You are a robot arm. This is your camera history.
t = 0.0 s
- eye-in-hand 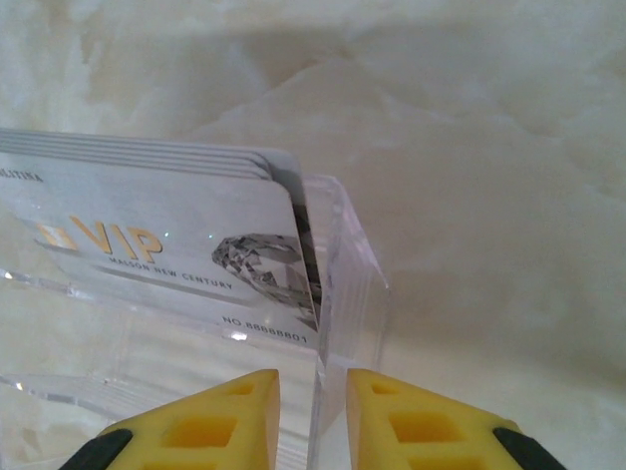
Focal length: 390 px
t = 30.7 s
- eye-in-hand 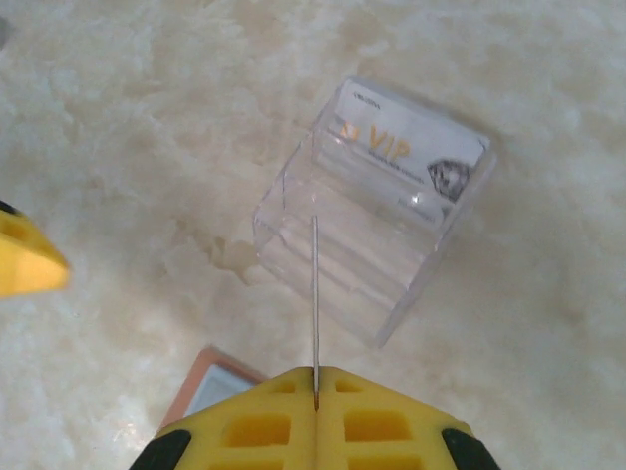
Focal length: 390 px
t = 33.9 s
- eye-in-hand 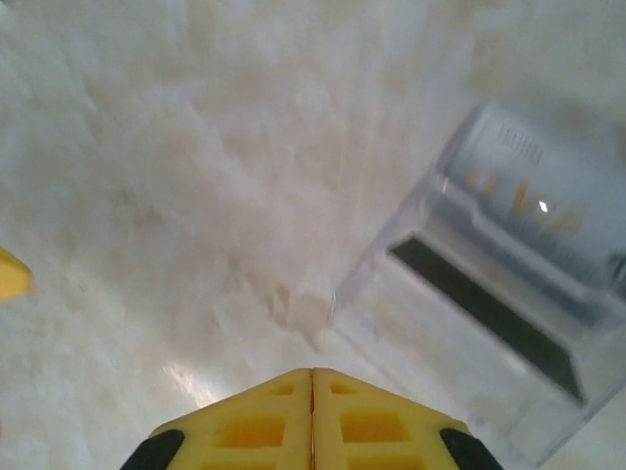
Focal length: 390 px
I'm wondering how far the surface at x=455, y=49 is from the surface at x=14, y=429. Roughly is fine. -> Approximately 37 cm
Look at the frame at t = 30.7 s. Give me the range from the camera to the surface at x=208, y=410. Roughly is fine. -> Approximately 7 cm
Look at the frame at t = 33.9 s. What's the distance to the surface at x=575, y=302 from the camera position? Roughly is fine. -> Approximately 16 cm
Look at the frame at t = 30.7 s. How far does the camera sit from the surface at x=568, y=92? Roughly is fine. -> Approximately 28 cm
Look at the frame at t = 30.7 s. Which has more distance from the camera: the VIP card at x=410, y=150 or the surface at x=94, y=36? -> The surface at x=94, y=36
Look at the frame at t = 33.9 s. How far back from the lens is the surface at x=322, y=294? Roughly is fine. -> Approximately 22 cm
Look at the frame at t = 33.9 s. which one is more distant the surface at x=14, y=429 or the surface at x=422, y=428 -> The surface at x=14, y=429
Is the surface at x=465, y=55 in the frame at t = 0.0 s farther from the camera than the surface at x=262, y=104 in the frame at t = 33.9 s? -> No
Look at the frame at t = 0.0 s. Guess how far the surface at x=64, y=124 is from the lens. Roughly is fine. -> Approximately 18 cm
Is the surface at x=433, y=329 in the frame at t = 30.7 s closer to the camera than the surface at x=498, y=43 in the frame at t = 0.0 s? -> No
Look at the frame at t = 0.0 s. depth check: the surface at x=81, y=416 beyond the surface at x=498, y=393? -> Yes
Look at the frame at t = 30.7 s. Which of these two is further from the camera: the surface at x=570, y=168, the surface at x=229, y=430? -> The surface at x=570, y=168
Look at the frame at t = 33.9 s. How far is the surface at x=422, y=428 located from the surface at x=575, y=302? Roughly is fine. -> Approximately 13 cm
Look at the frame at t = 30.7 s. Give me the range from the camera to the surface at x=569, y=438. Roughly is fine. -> Approximately 21 cm
